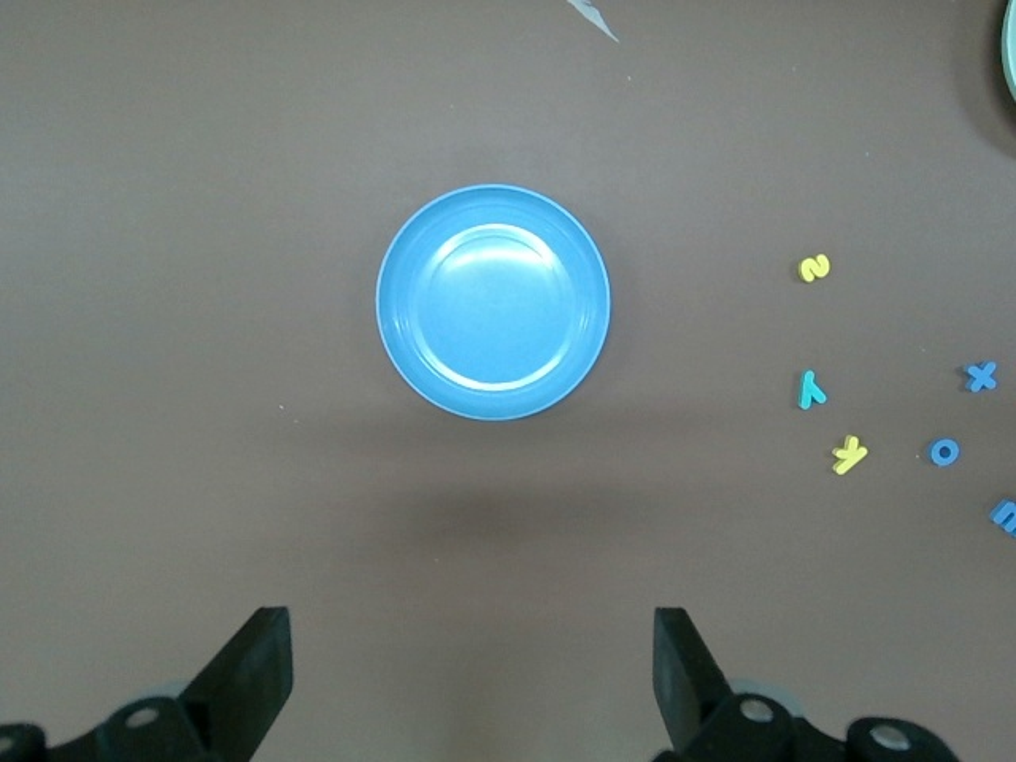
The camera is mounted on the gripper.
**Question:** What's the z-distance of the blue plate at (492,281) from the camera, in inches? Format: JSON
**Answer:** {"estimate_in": 20.9}

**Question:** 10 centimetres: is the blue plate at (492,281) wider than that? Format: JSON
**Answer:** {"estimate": true}

